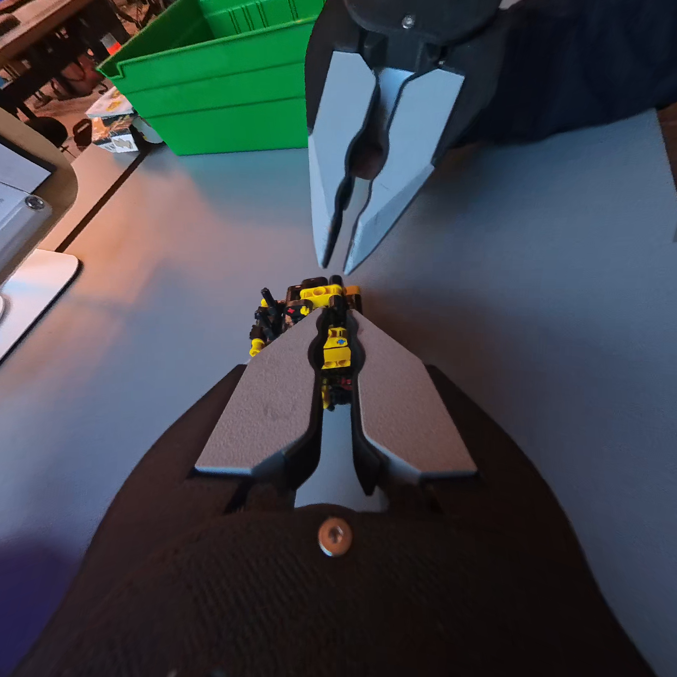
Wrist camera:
1. Is pixel <73, 29> nearer the camera than pixel <62, 104>, or is it the reverse?
pixel <73, 29>
2. the depth at pixel <10, 422>?
around 240 mm
3. What distance separates pixel <90, 218> from the camera?
around 373 mm
4. Seen from the camera, which is farther off, pixel <581, 80> or pixel <371, 210>?
pixel <581, 80>
5. what depth is pixel <635, 467> at
around 133 mm
6. What distance separates pixel <371, 210> from pixel <10, 422>?
around 337 mm
